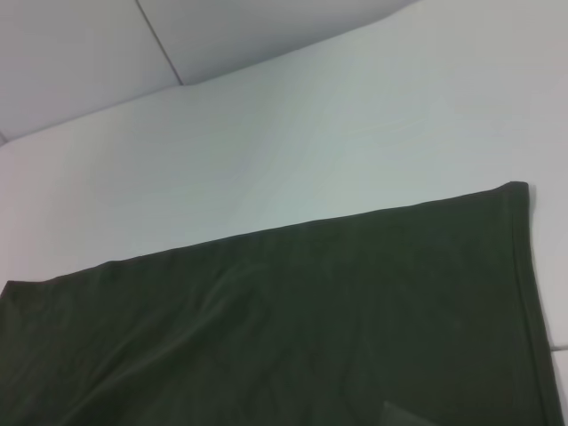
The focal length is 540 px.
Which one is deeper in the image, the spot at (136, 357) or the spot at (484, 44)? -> The spot at (484, 44).
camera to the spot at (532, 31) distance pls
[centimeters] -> Approximately 60.3 centimetres.
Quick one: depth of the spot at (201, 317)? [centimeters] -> Approximately 44.9 centimetres.
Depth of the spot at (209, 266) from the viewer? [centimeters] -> Approximately 50.1 centimetres.
